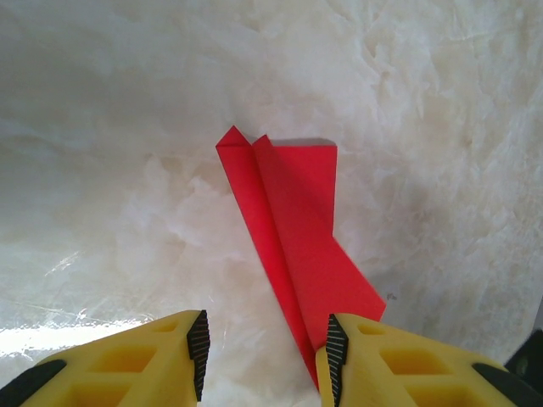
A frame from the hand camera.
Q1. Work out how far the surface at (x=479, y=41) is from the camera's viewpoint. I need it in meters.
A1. 0.274 meters

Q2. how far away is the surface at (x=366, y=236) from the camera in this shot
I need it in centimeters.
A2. 23.8 centimeters

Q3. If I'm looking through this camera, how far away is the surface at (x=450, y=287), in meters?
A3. 0.332 meters

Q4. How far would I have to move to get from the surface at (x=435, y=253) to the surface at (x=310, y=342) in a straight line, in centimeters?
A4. 15.5 centimeters

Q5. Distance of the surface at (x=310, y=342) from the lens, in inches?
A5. 8.7 inches

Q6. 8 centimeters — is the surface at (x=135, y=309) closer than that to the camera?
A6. no

